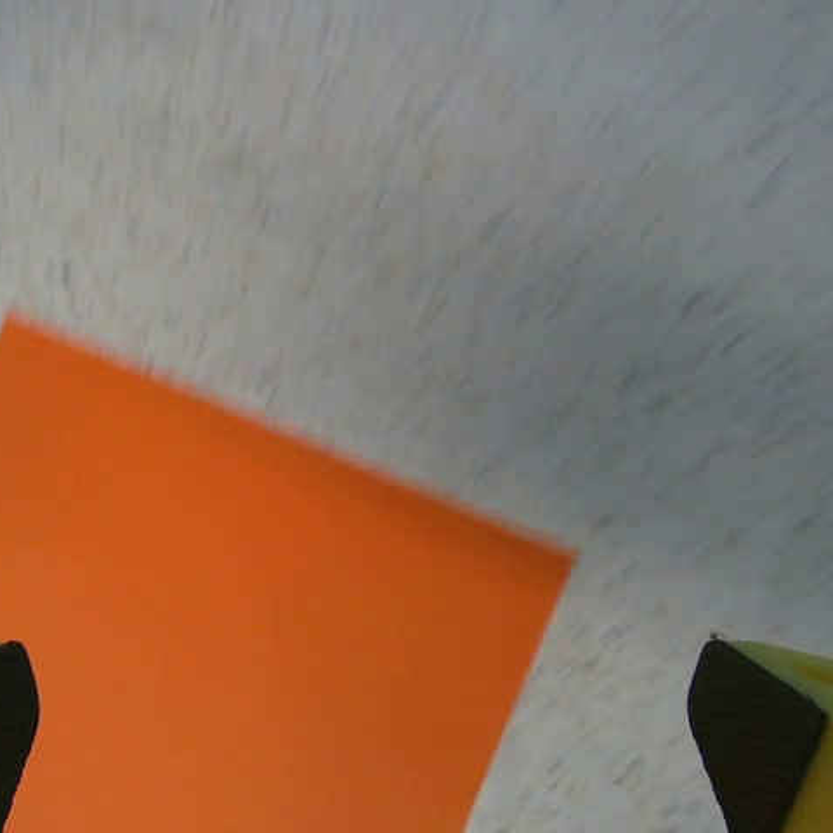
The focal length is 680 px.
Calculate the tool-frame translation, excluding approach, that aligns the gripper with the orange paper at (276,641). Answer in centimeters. 2.4 cm to the left, 7.5 cm down
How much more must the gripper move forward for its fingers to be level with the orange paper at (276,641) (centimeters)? 8.4 cm
